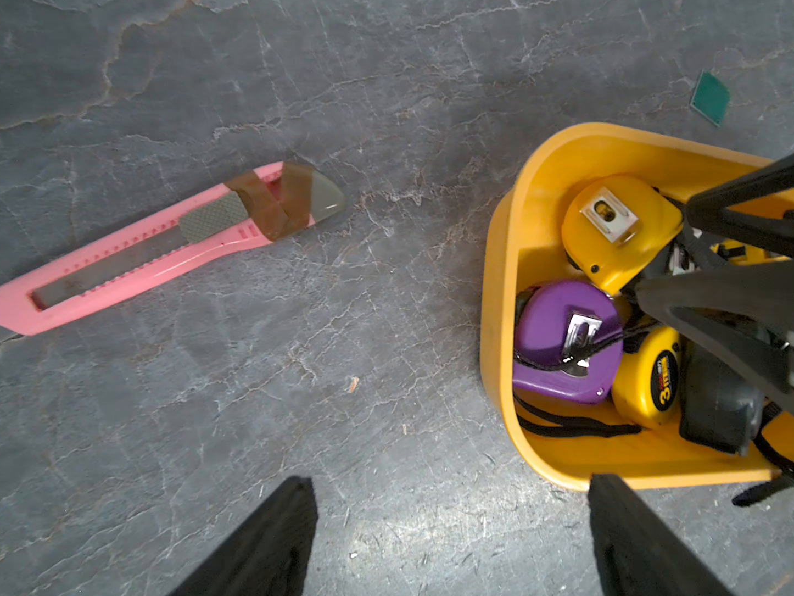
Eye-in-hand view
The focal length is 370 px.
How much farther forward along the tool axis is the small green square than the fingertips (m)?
The approach depth from the fingertips to the small green square is about 0.247 m.
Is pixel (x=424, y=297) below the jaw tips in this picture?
No.
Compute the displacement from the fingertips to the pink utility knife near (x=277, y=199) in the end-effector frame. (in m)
To land the fingertips on the pink utility knife, translate the gripper 0.084 m to the left, 0.043 m up and 0.125 m forward.
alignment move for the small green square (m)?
In the plane perpendicular to the gripper's axis, the tool must move to align with the small green square by 0.202 m to the right and 0.084 m up.
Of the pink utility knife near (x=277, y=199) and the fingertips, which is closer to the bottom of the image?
The fingertips are nearer the bottom of the image than the pink utility knife near (x=277, y=199).
